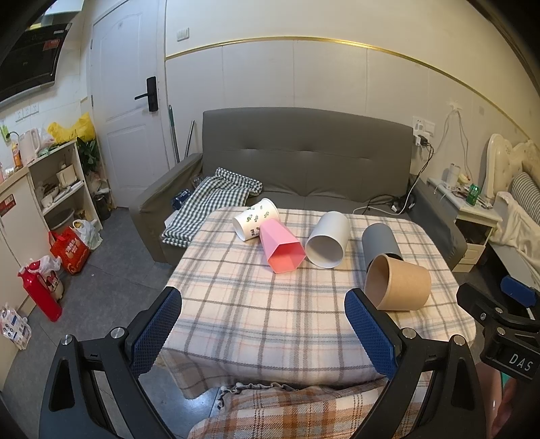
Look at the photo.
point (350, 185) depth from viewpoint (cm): 97.6
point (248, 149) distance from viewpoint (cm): 101.6
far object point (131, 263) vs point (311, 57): point (131, 263)
